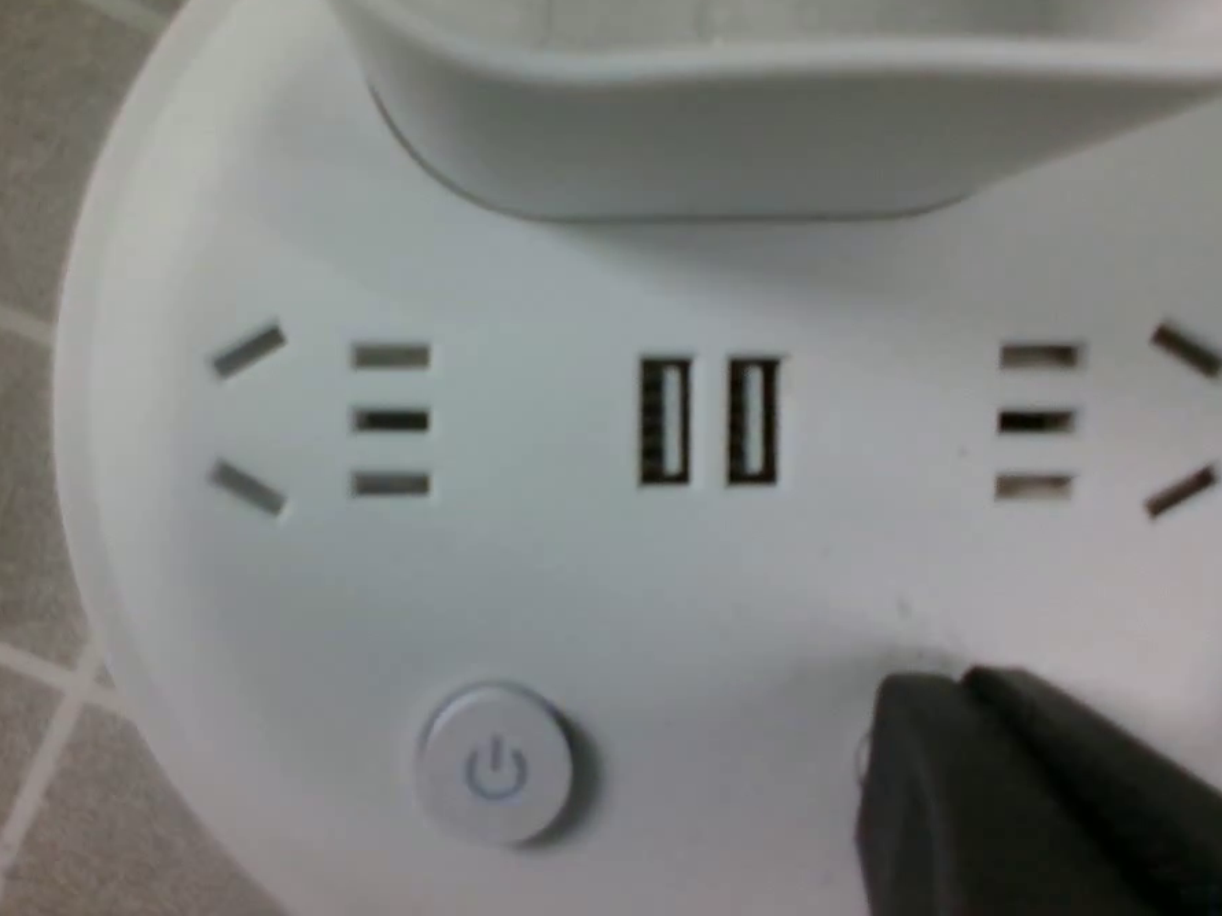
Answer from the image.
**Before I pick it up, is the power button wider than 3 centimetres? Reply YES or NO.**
NO

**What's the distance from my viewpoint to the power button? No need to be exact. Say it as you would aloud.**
Twelve centimetres

